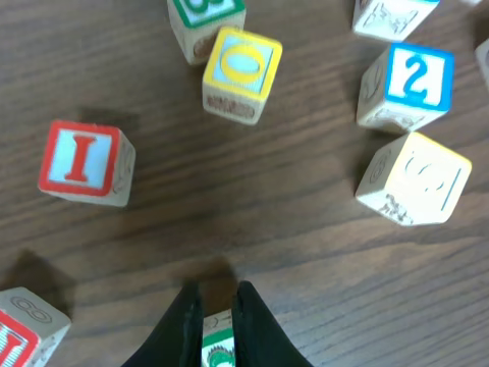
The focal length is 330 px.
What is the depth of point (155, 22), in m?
0.182
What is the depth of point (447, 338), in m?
0.156
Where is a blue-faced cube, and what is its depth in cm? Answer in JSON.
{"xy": [405, 95], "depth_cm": 14.4}
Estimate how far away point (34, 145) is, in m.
0.167
